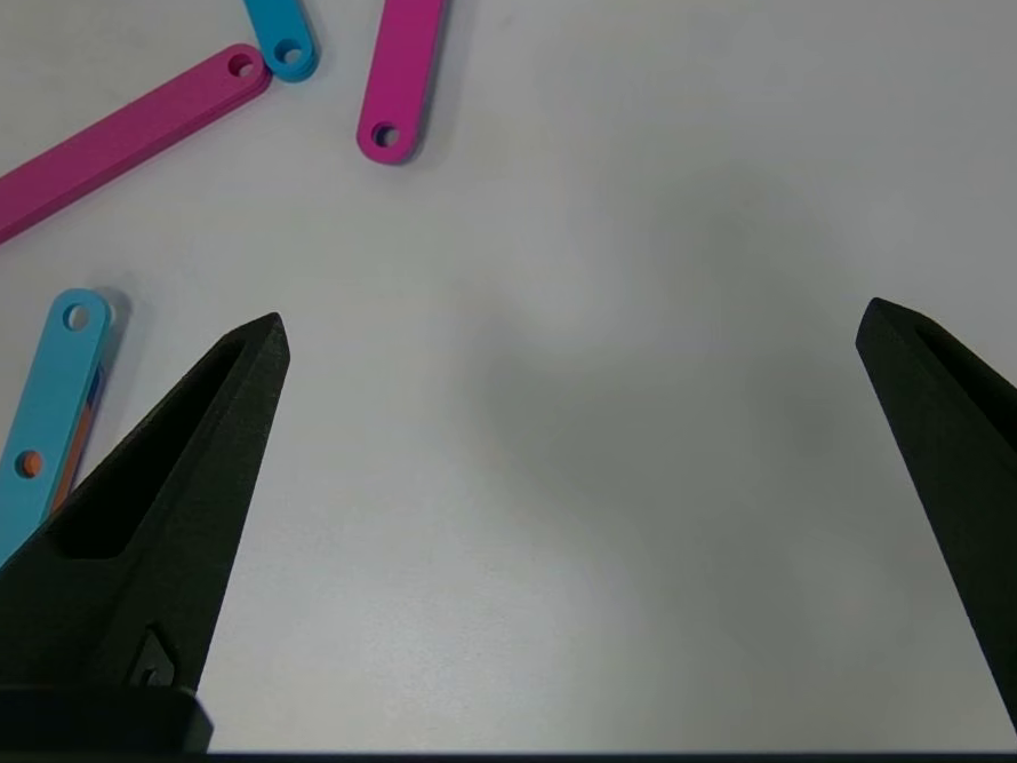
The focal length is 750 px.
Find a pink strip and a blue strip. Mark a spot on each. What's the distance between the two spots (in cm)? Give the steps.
Pink strip: pixel (187, 103), depth ≈ 26.1 cm
Blue strip: pixel (66, 358), depth ≈ 24.5 cm
Offset across the image ≈ 9.6 cm
Depth offset = 26.1 - 24.5 = 1.6 cm
Straight-line distance = √(offset across the image² + depth offset²) = √(9.6² + 1.6²) = 9.7 cm
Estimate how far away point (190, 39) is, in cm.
27.5
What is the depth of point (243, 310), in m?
0.257
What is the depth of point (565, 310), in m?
0.251
